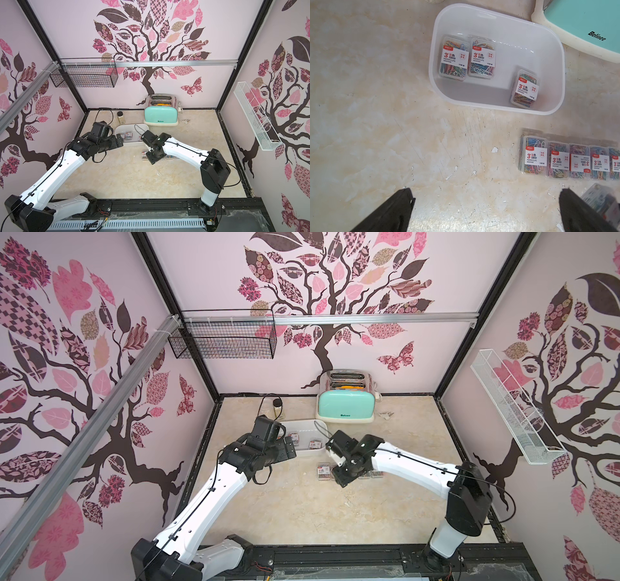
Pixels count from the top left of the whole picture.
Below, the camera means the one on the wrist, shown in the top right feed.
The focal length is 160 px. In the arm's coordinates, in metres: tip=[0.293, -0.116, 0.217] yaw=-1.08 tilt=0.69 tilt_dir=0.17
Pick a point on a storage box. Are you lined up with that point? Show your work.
Storage box: pixel (561, 71)
Going straight down, the gripper lands at: (453, 160)
Gap right in the image ≈ 0.193 m
Gap up in the image ≈ 0.153 m
Image right, in the arm's axes = (cos(yaw), sin(yaw)) = (cos(-1.08), sin(-1.08)) = (0.471, -0.882)
Image up, in the arm's axes = (-sin(yaw), cos(yaw)) = (0.882, 0.471)
Move = gap right × image right + gap up × image up = 0.193 × (0.471, -0.882) + 0.153 × (0.882, 0.471) = (0.226, -0.098) m
New position = tip + move = (0.293, -0.116) + (0.226, -0.098) = (0.519, -0.214) m
Length of the move = √(0.226² + (-0.098)²) = 0.246 m
Lined up (within 0.02 m)? 0.246 ≥ 0.02, so no
